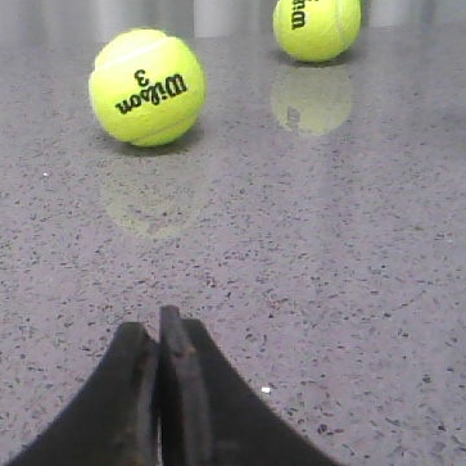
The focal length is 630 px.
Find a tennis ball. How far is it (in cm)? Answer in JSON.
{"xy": [148, 84], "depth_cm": 34.6}
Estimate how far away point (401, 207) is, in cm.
29.8
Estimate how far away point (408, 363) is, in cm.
20.6
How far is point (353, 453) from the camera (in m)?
0.18
